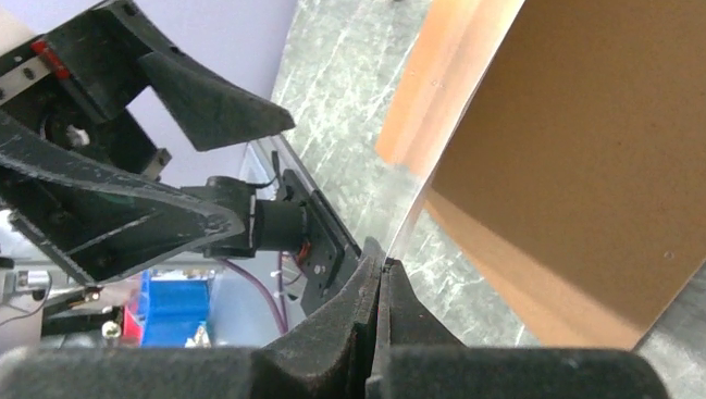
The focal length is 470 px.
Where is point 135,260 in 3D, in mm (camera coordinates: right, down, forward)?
(-107, 30, 245)

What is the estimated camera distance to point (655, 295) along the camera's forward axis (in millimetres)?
227

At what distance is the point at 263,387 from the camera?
3.8 cm

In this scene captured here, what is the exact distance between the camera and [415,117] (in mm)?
425

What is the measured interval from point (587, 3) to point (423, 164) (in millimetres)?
179

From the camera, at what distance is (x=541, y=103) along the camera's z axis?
0.992 feet

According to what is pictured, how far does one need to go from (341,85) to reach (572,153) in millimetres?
340

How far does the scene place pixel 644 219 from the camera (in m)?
0.24

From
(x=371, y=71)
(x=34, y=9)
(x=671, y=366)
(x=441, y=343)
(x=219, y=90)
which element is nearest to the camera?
(x=441, y=343)

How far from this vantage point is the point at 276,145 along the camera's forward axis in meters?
0.71

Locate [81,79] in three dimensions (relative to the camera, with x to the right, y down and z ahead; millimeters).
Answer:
(-143, -63, 265)

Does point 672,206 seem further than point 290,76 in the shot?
No

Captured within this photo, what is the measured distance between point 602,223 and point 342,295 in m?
0.21

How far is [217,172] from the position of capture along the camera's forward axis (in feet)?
2.79

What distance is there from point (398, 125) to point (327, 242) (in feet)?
0.55

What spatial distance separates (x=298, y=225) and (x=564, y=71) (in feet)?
1.21

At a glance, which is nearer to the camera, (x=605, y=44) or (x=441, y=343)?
(x=441, y=343)

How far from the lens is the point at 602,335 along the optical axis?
251 mm

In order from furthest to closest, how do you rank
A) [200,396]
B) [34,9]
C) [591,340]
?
1. [34,9]
2. [591,340]
3. [200,396]

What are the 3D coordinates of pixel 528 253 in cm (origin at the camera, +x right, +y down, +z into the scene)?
(11.6, 3.6, 30.2)

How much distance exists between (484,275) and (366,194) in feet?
0.62

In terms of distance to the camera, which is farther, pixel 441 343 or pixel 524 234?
pixel 524 234

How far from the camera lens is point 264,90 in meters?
0.80
